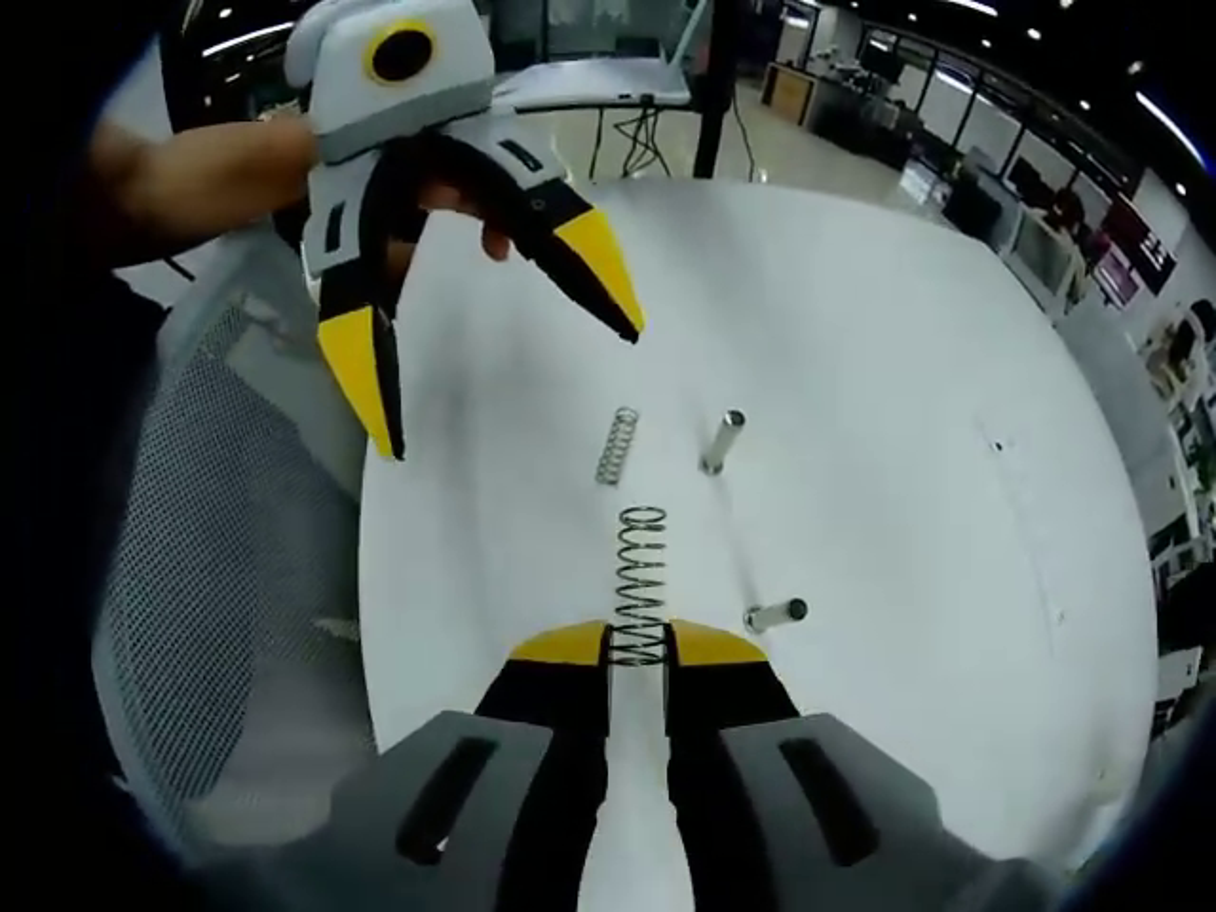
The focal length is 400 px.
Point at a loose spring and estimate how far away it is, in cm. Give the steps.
Position in the image: (618, 447)
Edges: (605, 483), (630, 407)
Apparent size = sqrt((630 - 605)^2 + (483 - 407)^2) = 80 px
Real size ≈ 5.5 cm
Distance from the camera = focal length * real size / apparent size = 400 * 5.5 / 80 = 27.5 cm
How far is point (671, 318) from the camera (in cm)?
33.3
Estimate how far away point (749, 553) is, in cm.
23.7
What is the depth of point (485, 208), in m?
0.143
